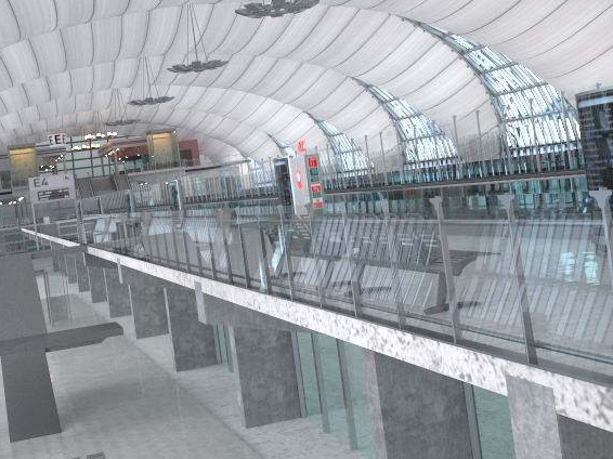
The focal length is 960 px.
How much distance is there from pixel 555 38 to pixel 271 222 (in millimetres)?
48746

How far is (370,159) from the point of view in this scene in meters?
24.2

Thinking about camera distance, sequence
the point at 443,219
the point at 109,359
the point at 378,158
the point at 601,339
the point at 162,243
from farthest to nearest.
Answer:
1. the point at 109,359
2. the point at 378,158
3. the point at 162,243
4. the point at 443,219
5. the point at 601,339

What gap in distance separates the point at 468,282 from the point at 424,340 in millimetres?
1024

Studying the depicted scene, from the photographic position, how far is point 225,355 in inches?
1361

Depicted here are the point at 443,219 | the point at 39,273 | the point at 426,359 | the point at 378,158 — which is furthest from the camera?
the point at 39,273

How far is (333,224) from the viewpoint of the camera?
9.01 m

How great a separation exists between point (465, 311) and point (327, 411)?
1801cm

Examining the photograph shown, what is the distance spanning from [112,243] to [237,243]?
1387 centimetres

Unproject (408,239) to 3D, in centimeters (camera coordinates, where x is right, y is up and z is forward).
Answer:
(79, -8, 744)

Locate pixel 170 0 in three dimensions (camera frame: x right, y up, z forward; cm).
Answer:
(-739, 1245, 5138)

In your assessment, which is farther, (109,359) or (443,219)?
(109,359)

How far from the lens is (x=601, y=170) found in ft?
35.0

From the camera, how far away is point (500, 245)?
6.11 m

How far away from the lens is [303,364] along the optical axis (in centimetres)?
2565

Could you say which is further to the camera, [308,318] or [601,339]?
[308,318]

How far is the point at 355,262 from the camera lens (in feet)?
28.2

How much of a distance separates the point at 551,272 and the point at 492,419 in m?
10.9

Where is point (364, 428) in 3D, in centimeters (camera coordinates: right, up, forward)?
(129, -443, 2189)

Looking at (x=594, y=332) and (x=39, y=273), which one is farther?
(x=39, y=273)

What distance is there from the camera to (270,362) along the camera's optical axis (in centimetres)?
2609

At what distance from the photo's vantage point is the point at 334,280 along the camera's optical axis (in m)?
9.21

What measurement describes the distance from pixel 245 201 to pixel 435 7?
29126 millimetres
